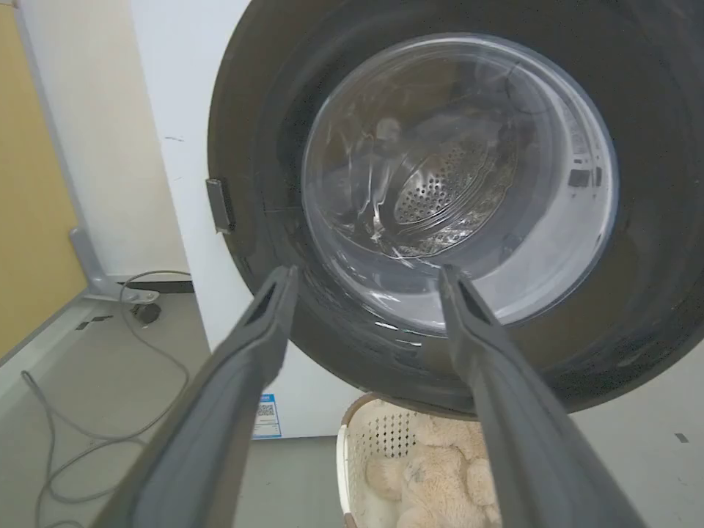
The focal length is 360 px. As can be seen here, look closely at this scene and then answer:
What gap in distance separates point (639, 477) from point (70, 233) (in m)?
1.38

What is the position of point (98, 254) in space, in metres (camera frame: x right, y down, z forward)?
(-0.747, -0.027, 1.087)

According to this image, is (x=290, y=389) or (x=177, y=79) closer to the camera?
(x=177, y=79)

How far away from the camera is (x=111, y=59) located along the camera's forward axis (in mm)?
848

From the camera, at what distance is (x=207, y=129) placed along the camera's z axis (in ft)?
1.22

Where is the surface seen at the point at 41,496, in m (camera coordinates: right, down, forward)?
(-0.525, 0.392, 0.610)

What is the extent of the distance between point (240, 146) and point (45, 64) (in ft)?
2.79

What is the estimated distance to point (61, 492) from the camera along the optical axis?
0.62 m

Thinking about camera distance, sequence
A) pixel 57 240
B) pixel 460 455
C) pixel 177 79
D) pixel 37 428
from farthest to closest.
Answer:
pixel 57 240 > pixel 37 428 > pixel 460 455 > pixel 177 79

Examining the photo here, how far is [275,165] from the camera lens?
398 mm

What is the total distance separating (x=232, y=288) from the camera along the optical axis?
0.49 meters

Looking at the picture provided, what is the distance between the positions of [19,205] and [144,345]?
0.43 meters

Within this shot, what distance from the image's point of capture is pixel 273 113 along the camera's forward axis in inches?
14.46

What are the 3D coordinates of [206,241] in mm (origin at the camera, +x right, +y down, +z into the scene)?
(-180, -28, 456)

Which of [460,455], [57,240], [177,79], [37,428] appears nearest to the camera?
[177,79]

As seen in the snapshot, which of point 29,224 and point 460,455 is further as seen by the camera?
point 29,224

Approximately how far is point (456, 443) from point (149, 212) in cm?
97.2

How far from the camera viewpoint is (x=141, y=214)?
1.03m

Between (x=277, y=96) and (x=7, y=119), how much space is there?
2.680ft

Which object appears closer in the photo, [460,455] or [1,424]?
[460,455]

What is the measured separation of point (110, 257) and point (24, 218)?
0.27 m

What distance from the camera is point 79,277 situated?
1012 mm

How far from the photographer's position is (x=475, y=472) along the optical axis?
1.526 feet
